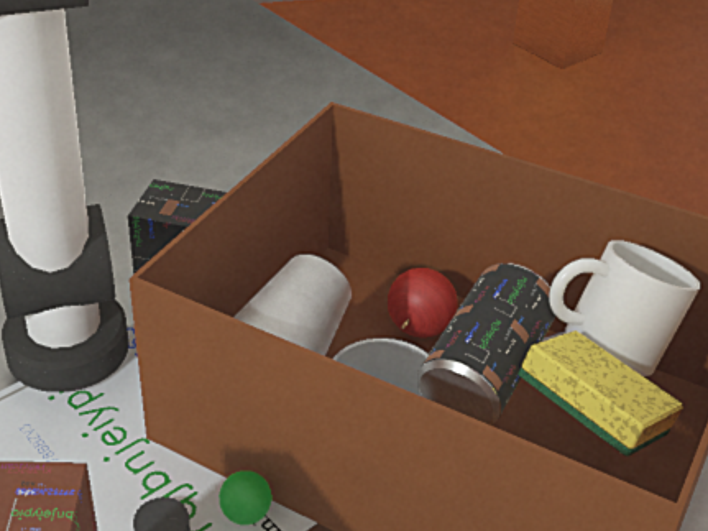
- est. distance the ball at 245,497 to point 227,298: 7.5in
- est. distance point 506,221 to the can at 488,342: 8.0in
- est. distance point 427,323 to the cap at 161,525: 11.6in
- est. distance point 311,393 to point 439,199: 11.8in
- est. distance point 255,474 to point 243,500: 1.0in
